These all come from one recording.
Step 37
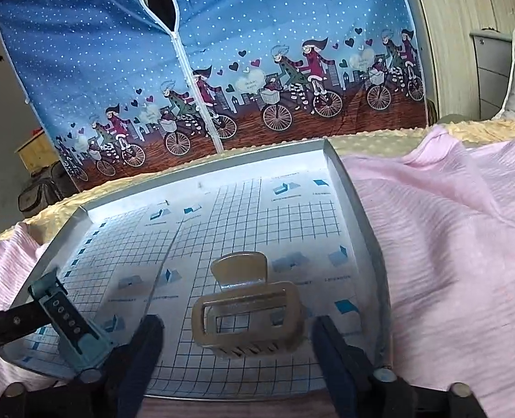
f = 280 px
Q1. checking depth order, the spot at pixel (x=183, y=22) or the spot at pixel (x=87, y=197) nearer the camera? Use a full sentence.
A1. From the camera's viewpoint, the closer of the spot at pixel (x=183, y=22) and the spot at pixel (x=87, y=197) is the spot at pixel (x=87, y=197).

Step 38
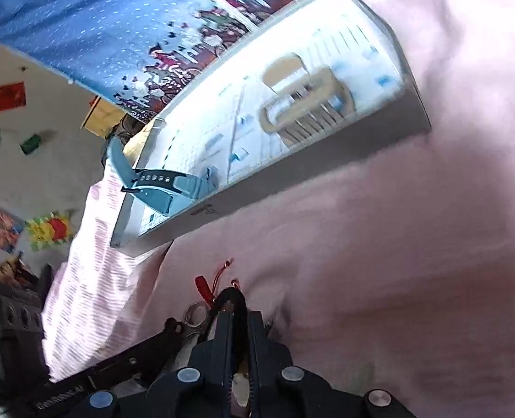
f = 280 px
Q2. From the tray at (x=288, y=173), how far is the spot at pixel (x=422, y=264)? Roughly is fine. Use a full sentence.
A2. The real-world distance between the tray at (x=288, y=173) and the spot at pixel (x=422, y=264) is approximately 0.10 metres.

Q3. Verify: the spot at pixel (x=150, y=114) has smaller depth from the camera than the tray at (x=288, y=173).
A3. no

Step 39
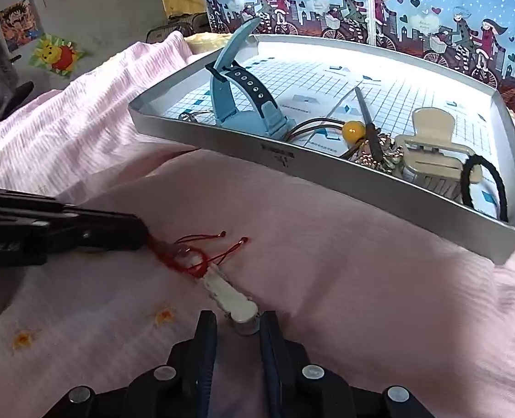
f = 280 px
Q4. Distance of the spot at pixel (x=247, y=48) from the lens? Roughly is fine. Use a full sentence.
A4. The distance between the lens and the spot at pixel (x=247, y=48) is 0.37 metres.

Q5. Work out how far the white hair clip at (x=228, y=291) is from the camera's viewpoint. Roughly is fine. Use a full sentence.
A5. The white hair clip at (x=228, y=291) is at a depth of 0.13 metres.

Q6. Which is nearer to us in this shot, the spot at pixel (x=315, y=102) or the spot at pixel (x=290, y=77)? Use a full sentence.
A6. Between the spot at pixel (x=290, y=77) and the spot at pixel (x=315, y=102), the nearer to the camera turns out to be the spot at pixel (x=315, y=102).

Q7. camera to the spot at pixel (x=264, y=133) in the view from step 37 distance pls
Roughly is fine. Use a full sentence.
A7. By my estimate, the spot at pixel (x=264, y=133) in the view from step 37 is 0.93 metres from the camera.

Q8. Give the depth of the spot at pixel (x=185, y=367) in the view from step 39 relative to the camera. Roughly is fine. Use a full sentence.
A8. The z-distance from the camera to the spot at pixel (x=185, y=367) in the view from step 39 is 0.07 metres.

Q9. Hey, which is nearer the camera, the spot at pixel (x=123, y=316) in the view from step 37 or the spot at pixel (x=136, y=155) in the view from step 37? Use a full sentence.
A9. Depth-wise, of the spot at pixel (x=123, y=316) in the view from step 37 and the spot at pixel (x=136, y=155) in the view from step 37, the nearer is the spot at pixel (x=123, y=316) in the view from step 37.

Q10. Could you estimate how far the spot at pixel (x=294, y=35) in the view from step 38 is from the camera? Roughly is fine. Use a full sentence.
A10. Along the camera's viewing axis, the spot at pixel (x=294, y=35) in the view from step 38 is 0.30 metres out.

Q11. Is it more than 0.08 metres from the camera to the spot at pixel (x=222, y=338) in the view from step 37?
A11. yes

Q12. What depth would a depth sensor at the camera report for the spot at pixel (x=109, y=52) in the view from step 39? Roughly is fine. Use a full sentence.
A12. By my estimate, the spot at pixel (x=109, y=52) in the view from step 39 is 1.78 metres from the camera.

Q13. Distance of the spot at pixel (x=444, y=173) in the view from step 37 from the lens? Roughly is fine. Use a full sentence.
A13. Seen from the camera, the spot at pixel (x=444, y=173) in the view from step 37 lies at a depth of 0.19 metres.

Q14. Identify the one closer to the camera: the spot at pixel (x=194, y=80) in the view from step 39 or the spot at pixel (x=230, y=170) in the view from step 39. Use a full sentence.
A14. Looking at the spot at pixel (x=194, y=80) in the view from step 39 and the spot at pixel (x=230, y=170) in the view from step 39, the camera sits closer to the spot at pixel (x=230, y=170) in the view from step 39.

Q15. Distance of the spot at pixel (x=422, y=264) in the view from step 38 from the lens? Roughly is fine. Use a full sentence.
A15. The spot at pixel (x=422, y=264) in the view from step 38 lies at roughly 0.10 metres from the camera.

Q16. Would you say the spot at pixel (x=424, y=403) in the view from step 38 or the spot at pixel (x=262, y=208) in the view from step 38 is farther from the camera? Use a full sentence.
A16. Checking the spot at pixel (x=424, y=403) in the view from step 38 against the spot at pixel (x=262, y=208) in the view from step 38, the farther from the camera turns out to be the spot at pixel (x=262, y=208) in the view from step 38.

